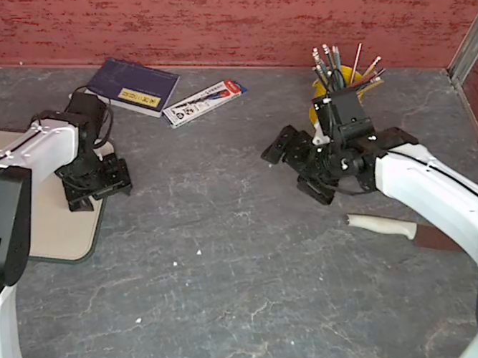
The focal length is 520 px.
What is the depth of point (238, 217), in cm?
99.1
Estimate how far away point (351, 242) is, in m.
0.960
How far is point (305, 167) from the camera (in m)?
0.815
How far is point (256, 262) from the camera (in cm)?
93.3
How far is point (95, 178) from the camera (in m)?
0.868
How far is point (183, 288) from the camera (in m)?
0.902
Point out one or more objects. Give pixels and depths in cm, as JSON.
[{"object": "white red pen package", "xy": [216, 95], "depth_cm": 116.2}]
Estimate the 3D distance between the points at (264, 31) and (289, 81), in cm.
13.3
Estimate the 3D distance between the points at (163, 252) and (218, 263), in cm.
10.3
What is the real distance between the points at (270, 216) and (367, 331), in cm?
25.3
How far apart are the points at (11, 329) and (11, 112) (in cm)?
61.4
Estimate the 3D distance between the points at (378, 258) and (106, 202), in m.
0.514
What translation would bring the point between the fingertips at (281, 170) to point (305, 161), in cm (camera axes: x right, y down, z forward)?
1.9, -2.6, -10.8
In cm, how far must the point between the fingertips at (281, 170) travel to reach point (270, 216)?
11.6
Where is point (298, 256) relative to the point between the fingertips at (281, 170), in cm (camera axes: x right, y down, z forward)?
3.4, 15.7, 1.6
